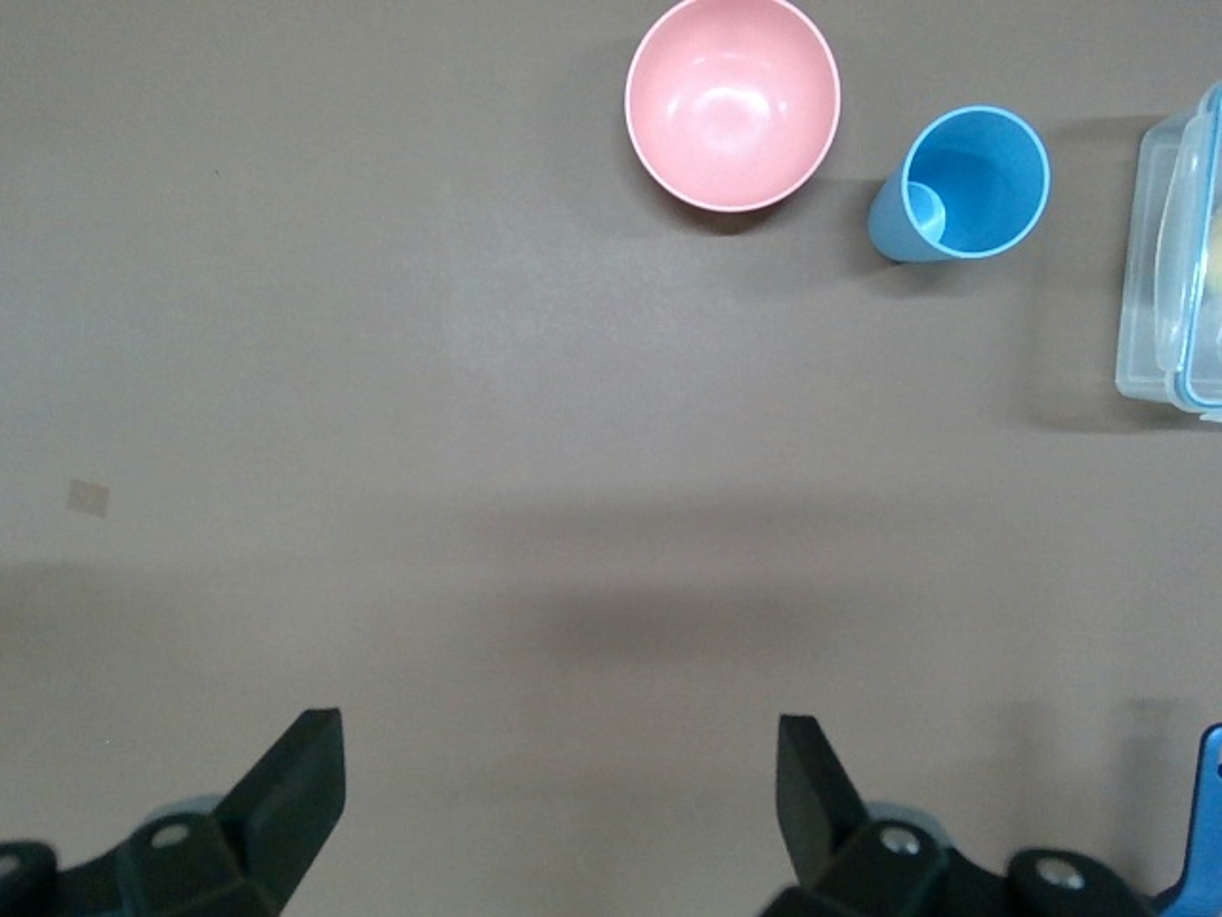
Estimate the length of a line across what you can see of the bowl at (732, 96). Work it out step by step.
True size ≈ 13.6 cm
Opposite edges: (625, 106), (839, 106)
Size in pixels = 839 - 625 = 214 px
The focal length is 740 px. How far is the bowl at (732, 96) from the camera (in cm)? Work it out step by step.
Distance from the camera = focal length × true size / size in pixels = 740 × 13.6 / 214 = 47.0 cm
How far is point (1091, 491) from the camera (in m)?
0.542
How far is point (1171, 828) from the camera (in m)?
0.570
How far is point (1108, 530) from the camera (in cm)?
54.5
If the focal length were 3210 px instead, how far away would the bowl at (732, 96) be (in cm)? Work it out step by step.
Distance from the camera = focal length × true size / size in pixels = 3210 × 13.6 / 214 = 204.0 cm
